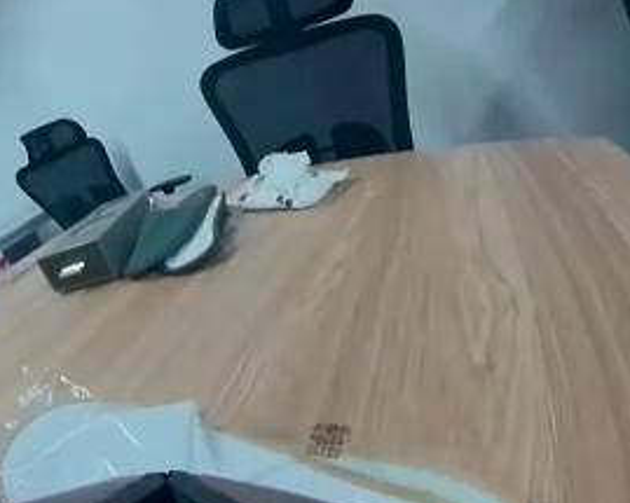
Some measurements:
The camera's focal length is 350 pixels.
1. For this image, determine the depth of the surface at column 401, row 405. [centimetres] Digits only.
19.9
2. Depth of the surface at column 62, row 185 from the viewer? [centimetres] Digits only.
135.7
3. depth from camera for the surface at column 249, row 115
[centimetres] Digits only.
94.8
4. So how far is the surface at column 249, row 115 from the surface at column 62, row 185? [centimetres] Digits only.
105.3
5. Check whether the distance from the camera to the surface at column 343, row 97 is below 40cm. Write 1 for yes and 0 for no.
0
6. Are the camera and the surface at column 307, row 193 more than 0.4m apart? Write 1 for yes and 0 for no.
1
